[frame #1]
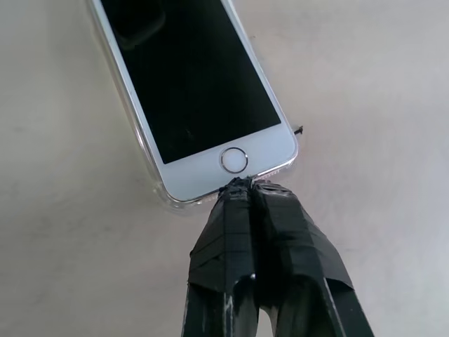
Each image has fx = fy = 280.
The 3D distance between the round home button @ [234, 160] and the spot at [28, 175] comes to 78 millimeters.
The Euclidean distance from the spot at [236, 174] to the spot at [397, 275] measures 82 millimeters.
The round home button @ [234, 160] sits 112 millimeters from the camera.
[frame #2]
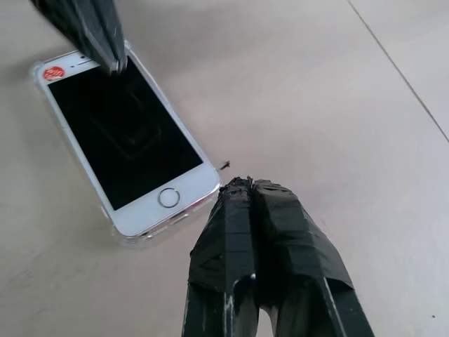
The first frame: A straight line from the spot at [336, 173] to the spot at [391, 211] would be 31 millimeters long.
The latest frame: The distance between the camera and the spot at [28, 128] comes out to 150 millimeters.
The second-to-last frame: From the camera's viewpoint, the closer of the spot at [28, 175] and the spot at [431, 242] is the spot at [28, 175].
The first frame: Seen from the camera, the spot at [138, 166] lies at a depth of 108 millimeters.
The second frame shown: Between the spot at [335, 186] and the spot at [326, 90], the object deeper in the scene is the spot at [326, 90].
